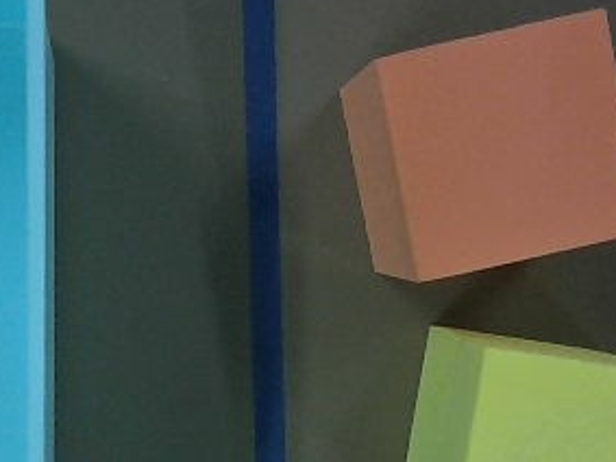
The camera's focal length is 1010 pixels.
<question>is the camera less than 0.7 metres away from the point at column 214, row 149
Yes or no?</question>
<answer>Yes</answer>
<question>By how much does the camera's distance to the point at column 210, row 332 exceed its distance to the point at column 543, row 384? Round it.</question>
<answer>0.05 metres</answer>
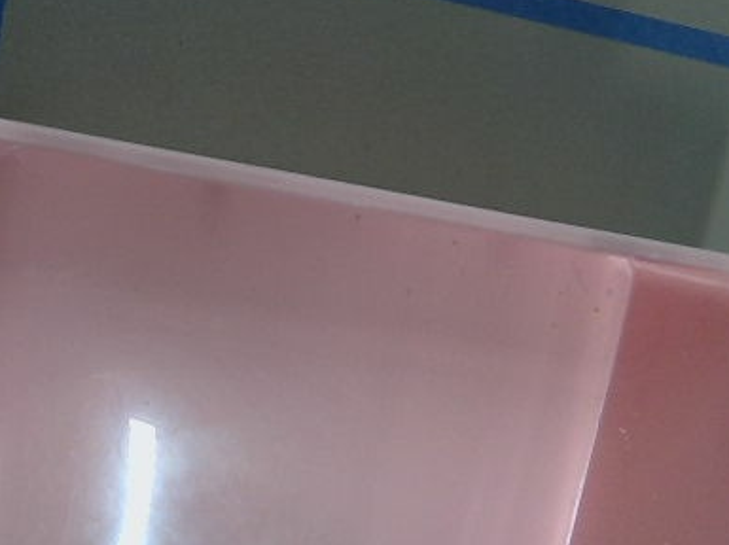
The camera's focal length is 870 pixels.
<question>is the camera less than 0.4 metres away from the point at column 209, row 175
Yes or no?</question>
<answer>Yes</answer>
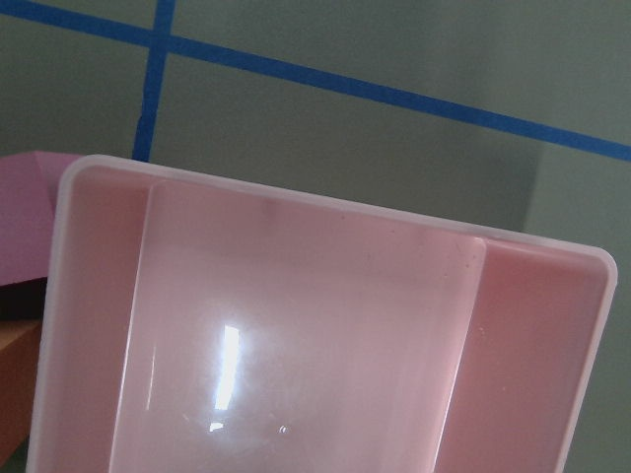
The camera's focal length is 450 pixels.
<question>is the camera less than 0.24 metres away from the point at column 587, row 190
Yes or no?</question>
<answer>No</answer>
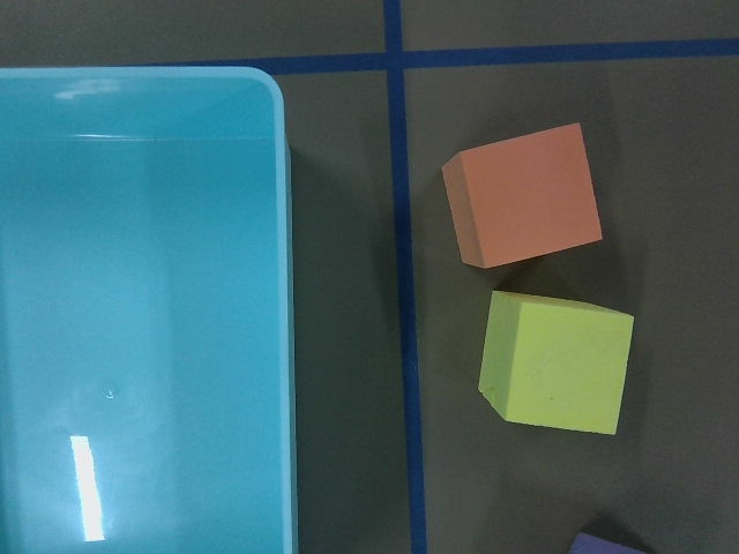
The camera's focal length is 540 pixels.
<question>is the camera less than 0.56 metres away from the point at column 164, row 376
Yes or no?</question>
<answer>Yes</answer>
